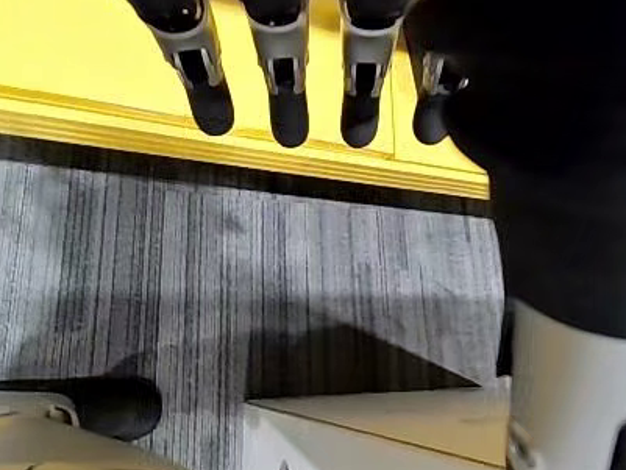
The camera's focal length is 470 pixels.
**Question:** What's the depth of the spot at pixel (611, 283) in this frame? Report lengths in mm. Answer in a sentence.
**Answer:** Looking through the camera, the spot at pixel (611, 283) is about 53 millimetres away.

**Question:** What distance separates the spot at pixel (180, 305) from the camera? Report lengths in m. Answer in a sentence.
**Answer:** From the viewpoint of this photo, the spot at pixel (180, 305) is 0.58 metres away.

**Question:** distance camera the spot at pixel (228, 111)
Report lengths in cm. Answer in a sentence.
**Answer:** From where the picture was taken, the spot at pixel (228, 111) is about 17 centimetres away.

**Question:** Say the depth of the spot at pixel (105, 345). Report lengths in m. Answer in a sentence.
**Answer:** Measured from the camera, the spot at pixel (105, 345) is 0.55 metres away.

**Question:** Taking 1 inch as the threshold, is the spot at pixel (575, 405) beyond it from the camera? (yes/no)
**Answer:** yes

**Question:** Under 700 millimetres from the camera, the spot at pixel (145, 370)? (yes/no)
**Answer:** yes

